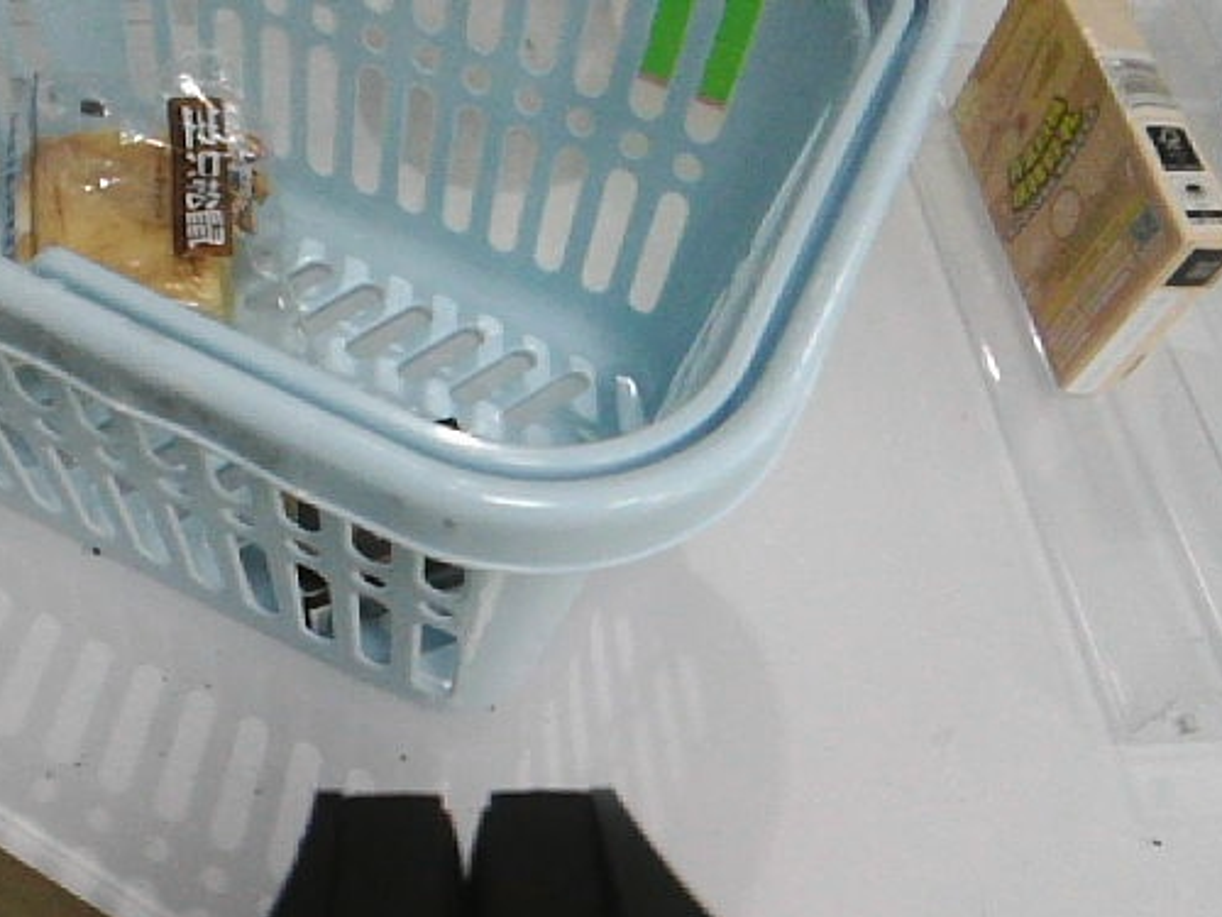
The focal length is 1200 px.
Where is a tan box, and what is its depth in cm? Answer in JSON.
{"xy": [1105, 206], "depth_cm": 43.8}
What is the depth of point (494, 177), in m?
0.42
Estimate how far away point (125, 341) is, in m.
0.22
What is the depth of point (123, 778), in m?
0.37
